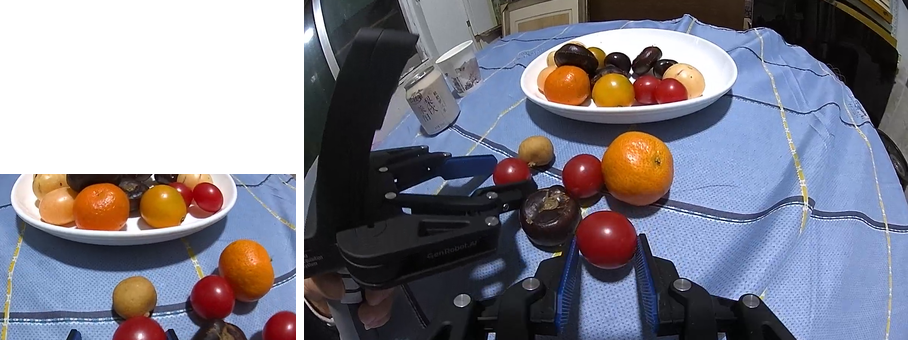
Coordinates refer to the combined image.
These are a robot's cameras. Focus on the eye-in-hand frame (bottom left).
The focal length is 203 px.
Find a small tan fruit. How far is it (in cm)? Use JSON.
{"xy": [134, 296], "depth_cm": 11.9}
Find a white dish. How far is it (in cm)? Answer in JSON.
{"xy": [124, 236], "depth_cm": 13.0}
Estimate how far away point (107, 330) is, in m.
0.131
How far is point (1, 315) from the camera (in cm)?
13.8
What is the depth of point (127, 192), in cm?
17.1
